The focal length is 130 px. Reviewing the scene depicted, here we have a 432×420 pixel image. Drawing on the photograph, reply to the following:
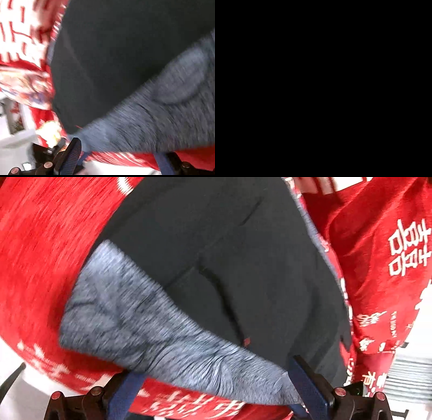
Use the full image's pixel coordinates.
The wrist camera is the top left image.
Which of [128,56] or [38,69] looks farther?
[38,69]

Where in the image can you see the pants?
(139, 40)

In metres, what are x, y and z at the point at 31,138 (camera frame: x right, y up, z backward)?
(-1.463, -0.880, -1.899)

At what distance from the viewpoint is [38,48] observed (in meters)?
0.45

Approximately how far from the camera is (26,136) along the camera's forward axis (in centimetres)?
183.8

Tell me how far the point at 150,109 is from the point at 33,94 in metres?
0.64

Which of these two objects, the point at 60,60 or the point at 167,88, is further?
the point at 60,60

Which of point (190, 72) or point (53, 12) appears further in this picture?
point (53, 12)

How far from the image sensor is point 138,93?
0.294ft

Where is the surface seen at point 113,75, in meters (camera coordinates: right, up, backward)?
(0.005, 0.010, -0.108)

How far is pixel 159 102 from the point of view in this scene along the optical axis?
0.248 feet

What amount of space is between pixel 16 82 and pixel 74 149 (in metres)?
0.58

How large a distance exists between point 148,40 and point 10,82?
0.65 meters

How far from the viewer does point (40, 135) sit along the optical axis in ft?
2.40

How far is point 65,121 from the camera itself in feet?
0.90

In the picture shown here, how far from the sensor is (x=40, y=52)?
0.46 metres

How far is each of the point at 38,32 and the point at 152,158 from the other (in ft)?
1.66

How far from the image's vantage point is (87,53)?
5.50 inches
